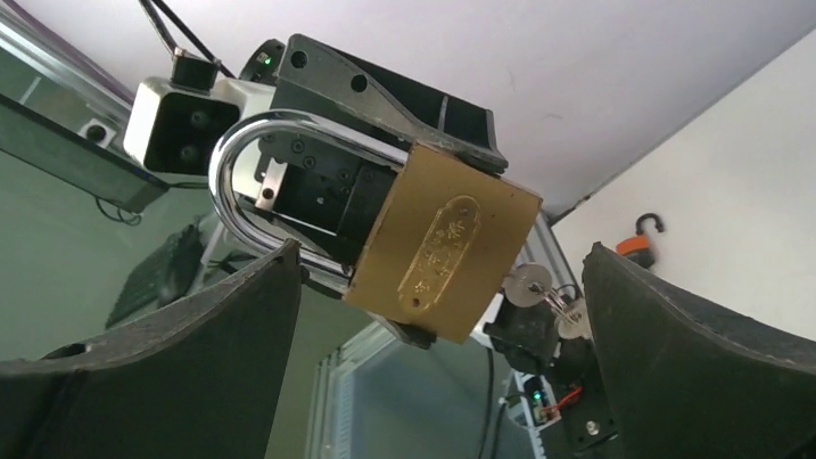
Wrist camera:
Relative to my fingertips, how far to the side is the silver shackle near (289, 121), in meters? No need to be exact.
left: 0.05 meters

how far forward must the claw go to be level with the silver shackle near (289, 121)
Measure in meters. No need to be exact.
0.04 meters

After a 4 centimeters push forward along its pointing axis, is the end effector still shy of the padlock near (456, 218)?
no

